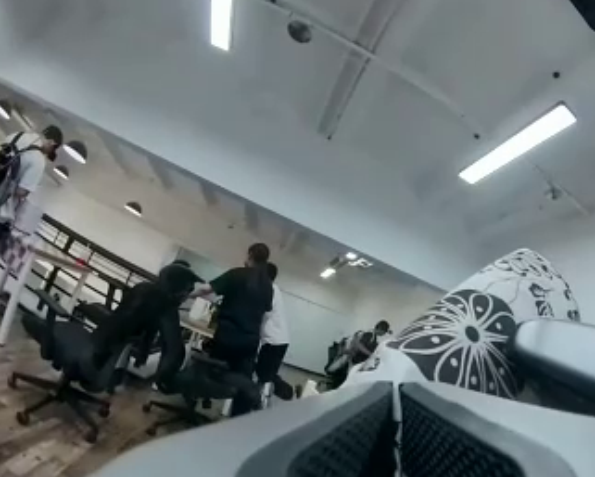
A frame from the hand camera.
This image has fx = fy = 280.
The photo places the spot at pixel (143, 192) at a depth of 6.56 m.
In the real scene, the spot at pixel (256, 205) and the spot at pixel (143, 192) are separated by 4.62 m, point to point.
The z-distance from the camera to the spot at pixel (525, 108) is 1.83 m.
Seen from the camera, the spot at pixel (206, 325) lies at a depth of 2.86 m.
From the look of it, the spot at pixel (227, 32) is 2.05 m from the camera.
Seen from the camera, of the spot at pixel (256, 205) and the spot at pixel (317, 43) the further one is the spot at pixel (256, 205).
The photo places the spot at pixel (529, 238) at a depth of 2.71 m.
